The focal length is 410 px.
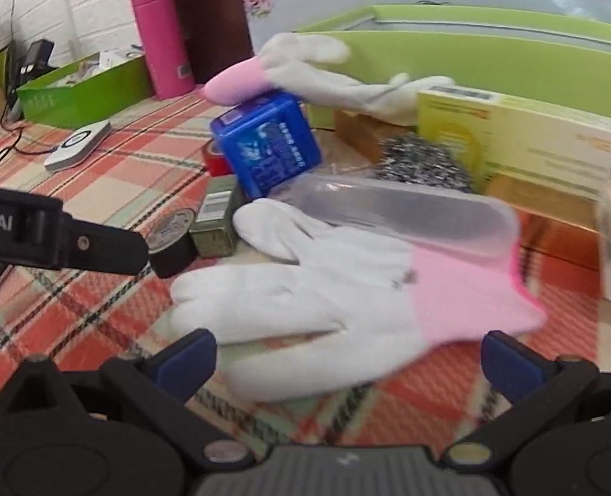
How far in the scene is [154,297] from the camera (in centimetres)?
22.0

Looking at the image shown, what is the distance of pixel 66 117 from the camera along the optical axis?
1.736ft

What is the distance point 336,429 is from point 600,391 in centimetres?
9.7

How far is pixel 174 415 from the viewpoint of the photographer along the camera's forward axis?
0.226ft

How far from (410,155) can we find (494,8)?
0.817 ft

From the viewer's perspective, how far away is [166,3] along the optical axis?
1.604 ft

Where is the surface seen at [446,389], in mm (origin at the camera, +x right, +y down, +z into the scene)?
(53, 55, 147)

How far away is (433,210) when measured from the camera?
19.3 centimetres

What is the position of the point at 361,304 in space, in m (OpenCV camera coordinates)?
(0.024, 0.025, 0.181)

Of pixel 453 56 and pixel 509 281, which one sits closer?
pixel 509 281

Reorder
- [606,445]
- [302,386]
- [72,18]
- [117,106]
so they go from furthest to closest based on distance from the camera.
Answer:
[72,18]
[117,106]
[302,386]
[606,445]

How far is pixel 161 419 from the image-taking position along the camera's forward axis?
0.067 m

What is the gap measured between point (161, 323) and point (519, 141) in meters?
0.213

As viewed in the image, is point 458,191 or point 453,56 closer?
point 458,191

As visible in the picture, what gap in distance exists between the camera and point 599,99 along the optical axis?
20.2 cm

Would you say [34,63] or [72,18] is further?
[72,18]

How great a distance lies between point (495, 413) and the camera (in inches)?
5.30

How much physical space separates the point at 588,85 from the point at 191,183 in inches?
11.68

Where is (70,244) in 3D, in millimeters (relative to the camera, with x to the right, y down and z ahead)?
(-80, -1, 125)

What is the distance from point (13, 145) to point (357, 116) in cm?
58.1

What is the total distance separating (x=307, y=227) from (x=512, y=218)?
0.109m

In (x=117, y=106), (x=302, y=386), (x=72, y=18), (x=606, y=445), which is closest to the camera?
(x=606, y=445)

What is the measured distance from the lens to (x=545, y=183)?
0.201 m
